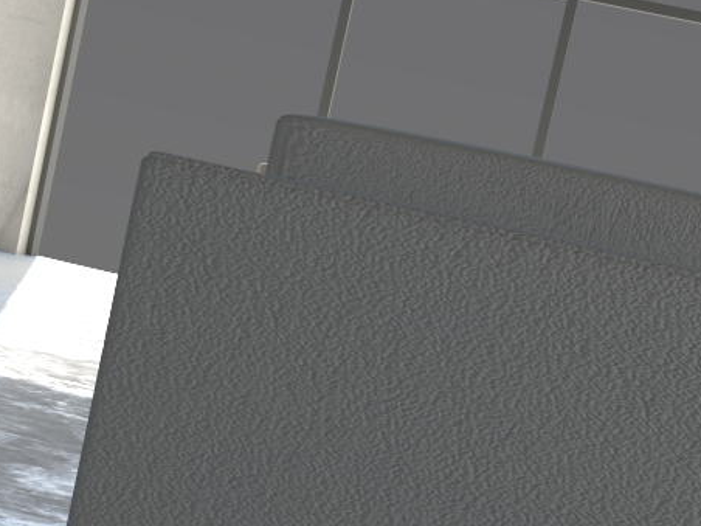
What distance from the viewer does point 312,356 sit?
3.60 feet

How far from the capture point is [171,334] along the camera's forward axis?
1115mm

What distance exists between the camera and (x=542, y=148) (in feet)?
20.9

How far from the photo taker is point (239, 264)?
1.11 metres

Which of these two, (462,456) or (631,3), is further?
(631,3)

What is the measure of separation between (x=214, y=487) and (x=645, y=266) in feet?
1.27

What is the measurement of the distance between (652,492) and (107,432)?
44 centimetres

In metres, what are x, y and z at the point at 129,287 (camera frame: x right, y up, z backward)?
(-0.18, -0.02, -1.12)

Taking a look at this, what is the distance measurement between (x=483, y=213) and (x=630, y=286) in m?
0.15

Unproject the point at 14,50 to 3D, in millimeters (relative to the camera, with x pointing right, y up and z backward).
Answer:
(-1581, 998, -6588)

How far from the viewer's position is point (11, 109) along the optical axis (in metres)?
6.59

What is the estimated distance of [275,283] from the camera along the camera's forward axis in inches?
43.4

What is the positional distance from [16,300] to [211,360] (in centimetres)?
389

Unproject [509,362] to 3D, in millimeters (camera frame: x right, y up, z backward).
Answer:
(125, -78, -1072)

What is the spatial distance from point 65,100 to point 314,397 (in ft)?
19.2

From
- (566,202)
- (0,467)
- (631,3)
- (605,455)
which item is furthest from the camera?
(631,3)

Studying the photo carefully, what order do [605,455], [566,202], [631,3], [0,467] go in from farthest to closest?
[631,3] > [0,467] > [566,202] > [605,455]

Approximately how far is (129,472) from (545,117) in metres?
5.41

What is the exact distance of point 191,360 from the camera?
1113mm

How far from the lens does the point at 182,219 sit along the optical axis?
1.11 metres

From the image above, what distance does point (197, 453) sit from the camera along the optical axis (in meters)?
1.11

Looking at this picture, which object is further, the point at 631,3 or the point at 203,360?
the point at 631,3

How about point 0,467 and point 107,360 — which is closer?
point 107,360
